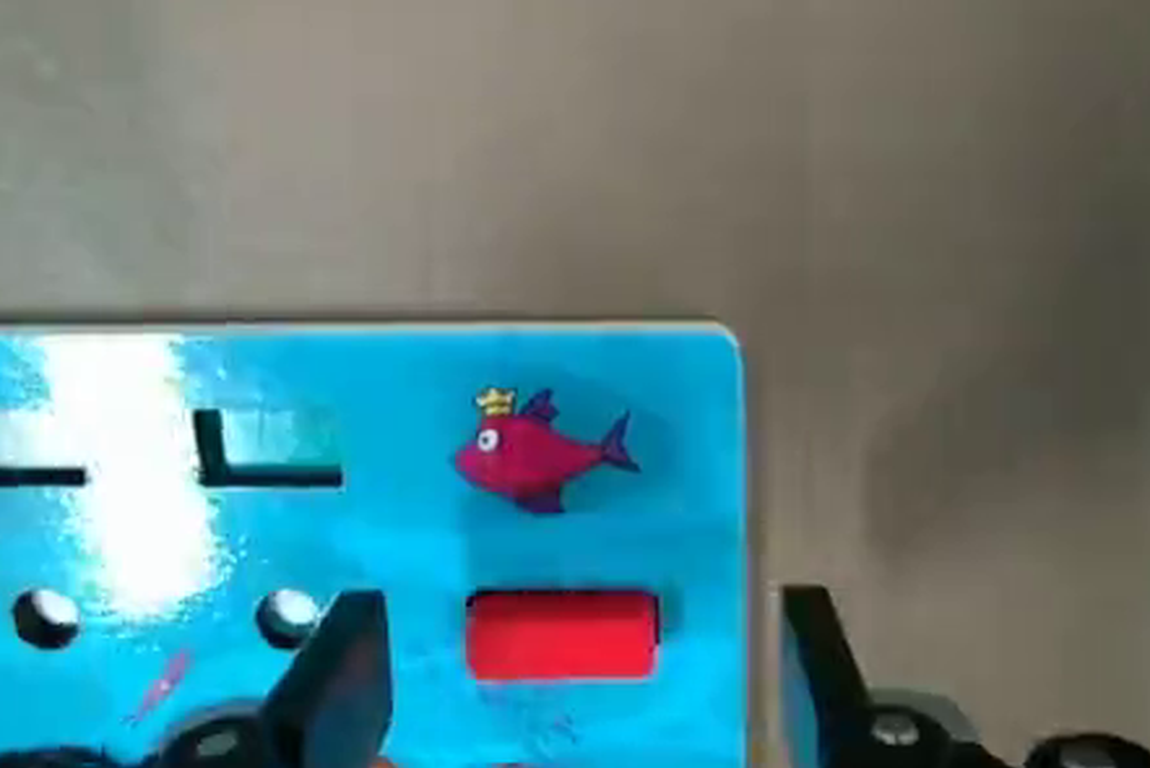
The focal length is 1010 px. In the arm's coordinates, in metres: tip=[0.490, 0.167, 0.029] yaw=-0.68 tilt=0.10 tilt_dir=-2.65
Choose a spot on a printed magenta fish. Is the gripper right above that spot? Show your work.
Printed magenta fish: at (545, 443)
Where the gripper would land: (602, 557)
Offset right in the picture: about -0.009 m
Offset up in the picture: about 0.021 m
Picture right, in the arm's axes = (cos(yaw), sin(yaw)) = (cos(-0.68), sin(-0.68)) = (0.778, -0.629)
Picture up, in the arm's axes = (-sin(yaw), cos(yaw)) = (0.629, 0.778)
Move = offset right * picture right + offset up * picture up = -0.009 * (0.778, -0.629) + 0.021 * (0.629, 0.778) = (0.006, 0.022) m
New position = tip + move = (0.490, 0.167) + (0.006, 0.022) = (0.496, 0.189) m
Length of the move = sqrt(0.006^2 + 0.022^2) = 0.023 m
Lined up (within 0.02 m)? 0.023 >= 0.02, so no
